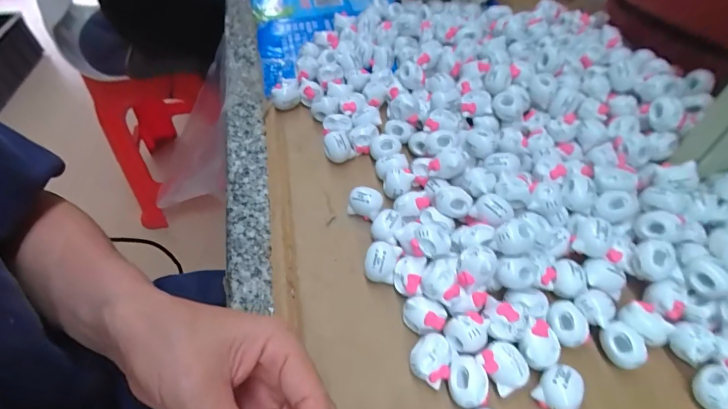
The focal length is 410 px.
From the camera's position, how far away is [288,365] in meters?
0.194

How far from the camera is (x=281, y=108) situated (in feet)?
1.249

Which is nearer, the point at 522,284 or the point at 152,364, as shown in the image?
the point at 152,364

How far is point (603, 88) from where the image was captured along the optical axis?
0.333m

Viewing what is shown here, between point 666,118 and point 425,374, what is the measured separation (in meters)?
0.252

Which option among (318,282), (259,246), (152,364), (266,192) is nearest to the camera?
(152,364)

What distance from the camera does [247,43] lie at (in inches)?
18.23

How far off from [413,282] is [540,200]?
104 millimetres

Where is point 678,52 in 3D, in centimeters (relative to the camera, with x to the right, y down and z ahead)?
(28.2, -13.7, 36.5)

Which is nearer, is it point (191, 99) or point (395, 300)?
point (395, 300)

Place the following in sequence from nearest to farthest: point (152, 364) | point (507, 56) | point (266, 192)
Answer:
1. point (152, 364)
2. point (266, 192)
3. point (507, 56)

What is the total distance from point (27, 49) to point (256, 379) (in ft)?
6.248

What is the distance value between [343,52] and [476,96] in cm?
14.3

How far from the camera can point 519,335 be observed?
0.231 metres

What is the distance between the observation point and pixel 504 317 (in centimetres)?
23.2

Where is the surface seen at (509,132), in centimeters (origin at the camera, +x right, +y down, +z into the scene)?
(10.9, -5.4, 30.4)

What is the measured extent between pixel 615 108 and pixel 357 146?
210 millimetres

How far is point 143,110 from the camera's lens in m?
1.239

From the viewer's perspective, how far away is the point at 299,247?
290mm

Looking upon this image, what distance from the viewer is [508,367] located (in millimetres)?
224

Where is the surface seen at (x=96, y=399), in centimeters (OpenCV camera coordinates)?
(-18.1, 13.2, 27.5)

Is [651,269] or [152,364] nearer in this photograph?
[152,364]

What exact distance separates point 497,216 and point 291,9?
0.369m
